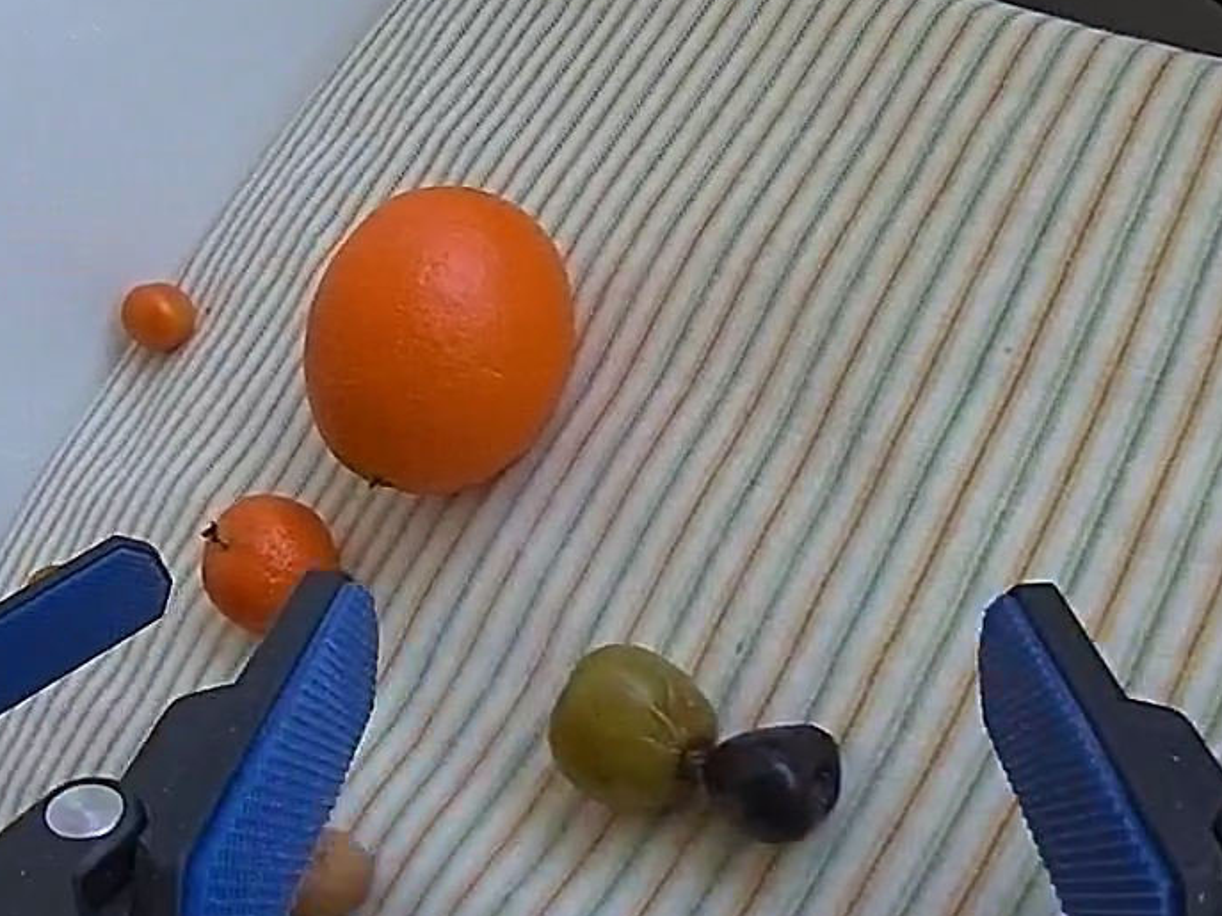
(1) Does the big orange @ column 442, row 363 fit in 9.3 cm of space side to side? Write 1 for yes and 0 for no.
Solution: 1
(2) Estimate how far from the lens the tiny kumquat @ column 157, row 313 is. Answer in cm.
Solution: 34.8 cm
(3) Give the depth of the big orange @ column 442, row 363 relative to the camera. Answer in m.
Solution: 0.240 m
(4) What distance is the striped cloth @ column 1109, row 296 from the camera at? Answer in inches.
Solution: 8.8 in
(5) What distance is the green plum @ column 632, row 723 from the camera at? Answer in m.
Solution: 0.200 m
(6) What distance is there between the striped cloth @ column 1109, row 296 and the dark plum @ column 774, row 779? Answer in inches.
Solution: 4.8 in
